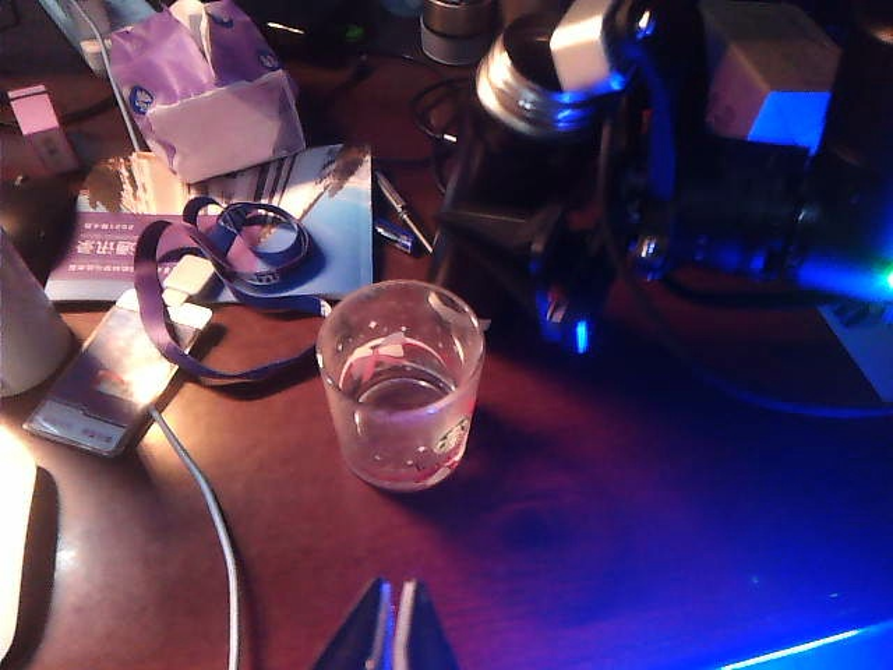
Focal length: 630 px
Operator: Can you tell me how I should move the hand, sideways, vertically and forward or back, to get to the tissue pack @ 216,91? Use a full sentence.
Robot: The end effector reaches the tissue pack @ 216,91 with its fingertips after moving 16 cm to the left, 2 cm up and 38 cm forward.
Operator: In this picture, the lanyard @ 230,251 is left of the gripper or right? Use a full sentence.
Robot: To center on the lanyard @ 230,251, the arm must translate left.
Operator: Would the hand remain short of the lanyard @ 230,251 following a 10 cm forward move along its axis? (yes/no)
Robot: Yes.
